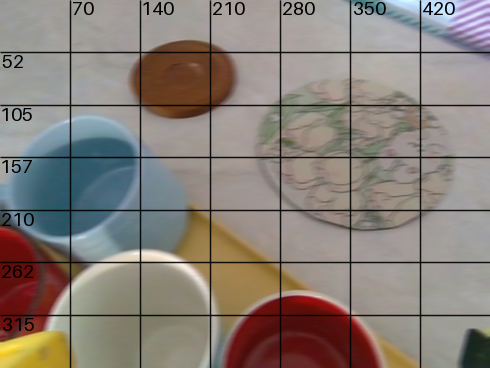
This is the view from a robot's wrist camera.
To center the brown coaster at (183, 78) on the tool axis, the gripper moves 9 cm left and 0 cm up.
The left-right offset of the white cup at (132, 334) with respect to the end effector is 9 cm left.
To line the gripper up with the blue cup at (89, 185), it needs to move 15 cm left.
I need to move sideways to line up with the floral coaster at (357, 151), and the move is 9 cm right.
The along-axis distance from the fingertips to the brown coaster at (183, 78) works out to 37 cm.
